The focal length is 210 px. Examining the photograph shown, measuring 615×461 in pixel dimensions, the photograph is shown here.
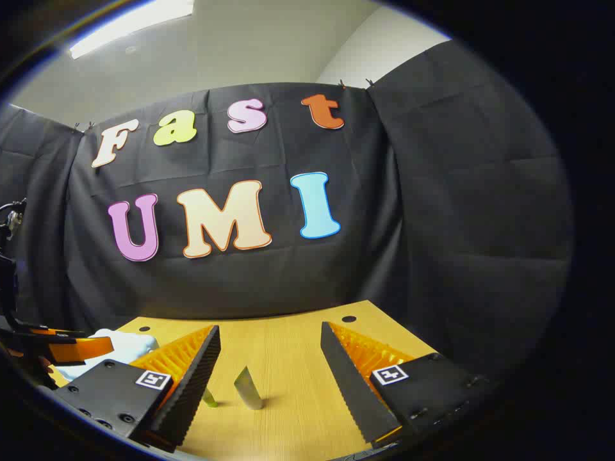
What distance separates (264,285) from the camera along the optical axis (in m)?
0.802

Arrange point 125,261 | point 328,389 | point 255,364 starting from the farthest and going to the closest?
point 125,261
point 255,364
point 328,389

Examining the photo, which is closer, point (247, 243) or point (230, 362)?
point (230, 362)

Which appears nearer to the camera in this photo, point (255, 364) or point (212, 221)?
point (255, 364)

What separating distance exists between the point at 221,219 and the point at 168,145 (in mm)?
527

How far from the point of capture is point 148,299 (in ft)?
2.256

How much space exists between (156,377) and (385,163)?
1.092 metres

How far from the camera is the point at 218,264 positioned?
76.4 centimetres

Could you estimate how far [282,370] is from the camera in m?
0.436

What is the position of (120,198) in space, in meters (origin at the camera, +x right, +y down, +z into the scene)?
(-0.876, -0.193, 0.669)

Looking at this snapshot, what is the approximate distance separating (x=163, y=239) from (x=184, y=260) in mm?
142

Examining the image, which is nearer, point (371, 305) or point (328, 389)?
point (328, 389)

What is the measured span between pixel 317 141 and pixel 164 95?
1052 millimetres

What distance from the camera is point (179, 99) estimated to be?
78.1 cm

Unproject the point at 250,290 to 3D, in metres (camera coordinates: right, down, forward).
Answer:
(-0.229, 0.280, 0.790)

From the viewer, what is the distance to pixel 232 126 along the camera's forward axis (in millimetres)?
836

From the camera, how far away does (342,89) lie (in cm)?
99.4

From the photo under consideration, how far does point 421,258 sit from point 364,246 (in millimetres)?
289

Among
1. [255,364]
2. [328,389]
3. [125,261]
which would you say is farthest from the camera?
[125,261]

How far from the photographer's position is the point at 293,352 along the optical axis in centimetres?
52.8

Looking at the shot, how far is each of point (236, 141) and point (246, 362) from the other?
0.999 metres

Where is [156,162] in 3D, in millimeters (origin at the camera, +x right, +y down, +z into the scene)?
(-690, -383, 732)

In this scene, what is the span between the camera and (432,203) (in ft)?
2.505
